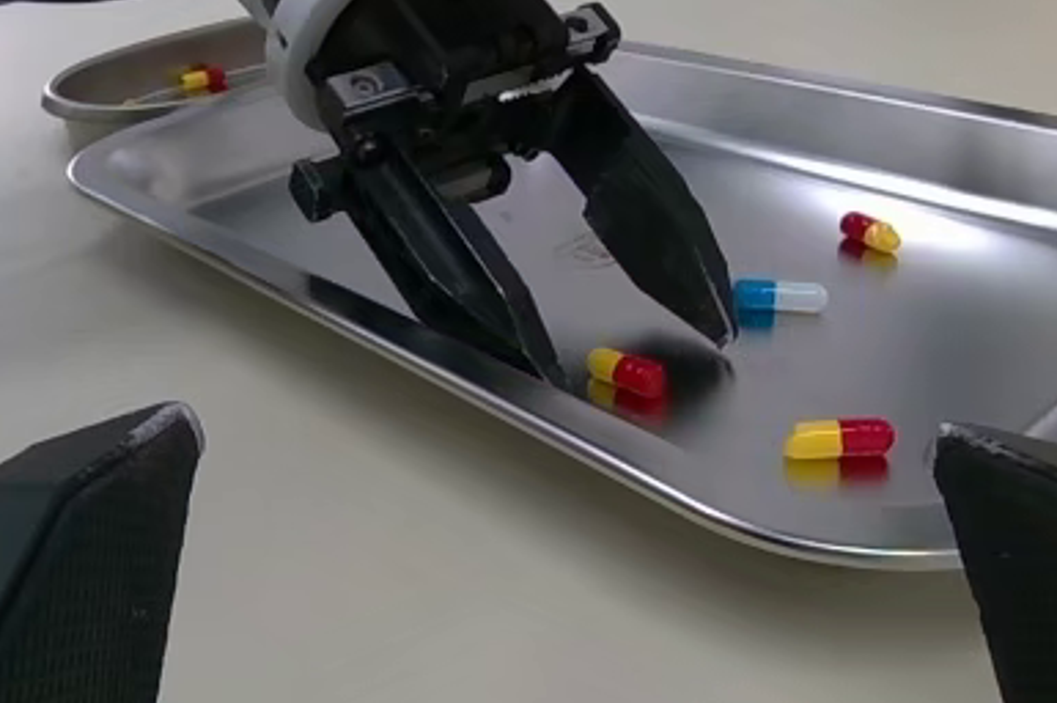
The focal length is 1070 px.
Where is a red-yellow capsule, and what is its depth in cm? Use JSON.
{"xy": [630, 372], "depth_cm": 23.7}
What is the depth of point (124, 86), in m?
0.46
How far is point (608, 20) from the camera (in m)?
0.26
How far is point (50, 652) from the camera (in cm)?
6.8
